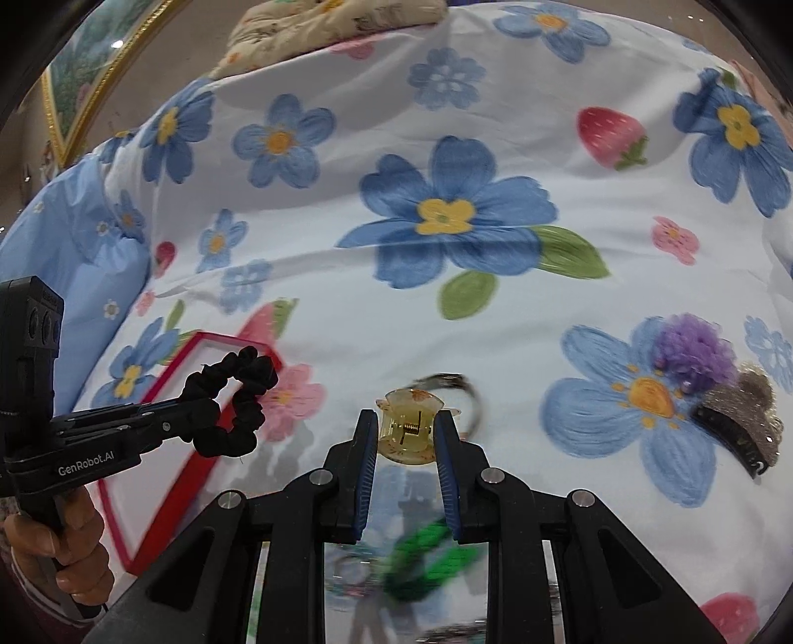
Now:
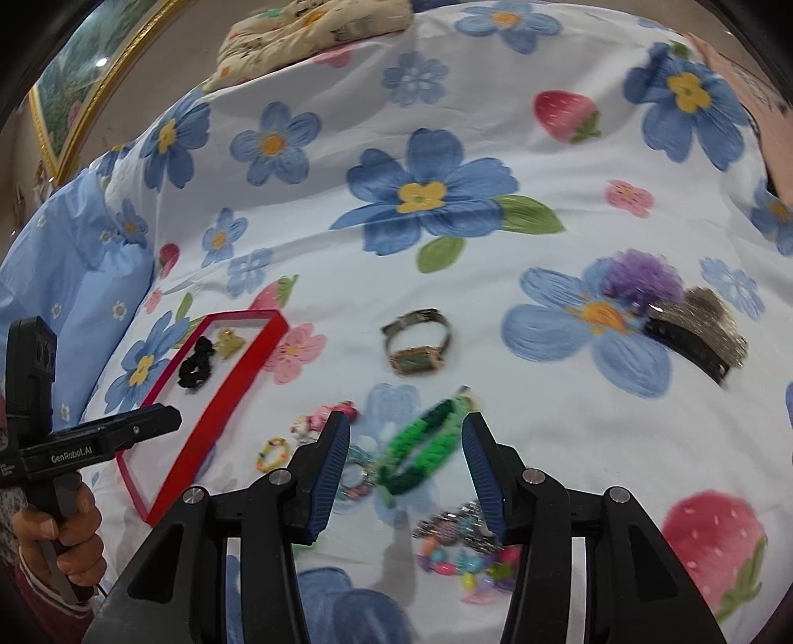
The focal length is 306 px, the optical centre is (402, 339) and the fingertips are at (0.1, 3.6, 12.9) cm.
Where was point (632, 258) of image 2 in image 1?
[688, 326]
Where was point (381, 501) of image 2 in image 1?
[385, 606]
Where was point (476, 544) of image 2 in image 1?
out of view
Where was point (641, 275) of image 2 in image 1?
[698, 351]
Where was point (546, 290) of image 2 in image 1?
[591, 357]
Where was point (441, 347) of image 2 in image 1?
[468, 428]
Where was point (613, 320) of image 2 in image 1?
[662, 402]
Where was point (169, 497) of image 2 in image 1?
[153, 545]
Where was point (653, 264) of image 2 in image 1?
[709, 337]
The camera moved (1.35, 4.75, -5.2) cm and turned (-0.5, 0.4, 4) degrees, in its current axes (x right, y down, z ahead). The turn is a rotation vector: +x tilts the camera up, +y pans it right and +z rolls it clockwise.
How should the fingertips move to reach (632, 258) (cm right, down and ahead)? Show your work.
In image 1: (688, 326)
Lens distortion: too large to triangulate
Estimated depth ≈ 21.3 cm
Right of the camera ≈ 21.0 cm
Down from the camera ≈ -7.4 cm
Offset = (right, down, depth) - fingertips = (21.0, -7.4, 21.3) - (0.1, 3.6, 12.9) = (20.9, -11.0, 8.4) cm
Is that point where the fingertips would close? no
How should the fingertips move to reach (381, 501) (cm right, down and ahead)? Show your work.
In image 1: (385, 606)
Lens distortion: too large to triangulate
Estimated depth ≈ 18.1 cm
Right of the camera ≈ -1.4 cm
Down from the camera ≈ 10.6 cm
Offset = (right, down, depth) - fingertips = (-1.4, 10.6, 18.1) - (0.1, 3.6, 12.9) = (-1.5, 7.0, 5.2) cm
Is that point where the fingertips would close? no
